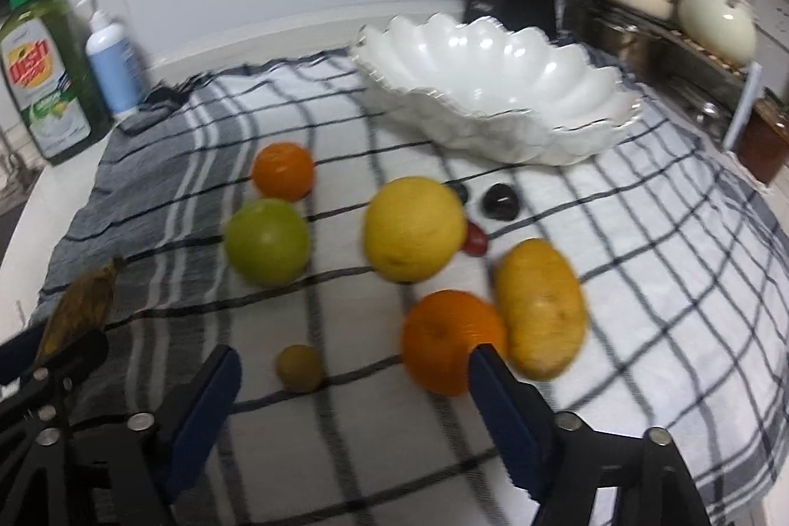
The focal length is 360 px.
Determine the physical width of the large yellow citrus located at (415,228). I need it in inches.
2.1
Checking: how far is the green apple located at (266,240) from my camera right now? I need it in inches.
7.0
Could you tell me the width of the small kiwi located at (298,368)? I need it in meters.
0.023
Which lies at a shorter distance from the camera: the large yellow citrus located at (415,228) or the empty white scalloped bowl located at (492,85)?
large yellow citrus
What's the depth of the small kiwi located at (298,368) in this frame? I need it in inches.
6.1
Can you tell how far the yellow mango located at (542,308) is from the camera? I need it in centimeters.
15.0
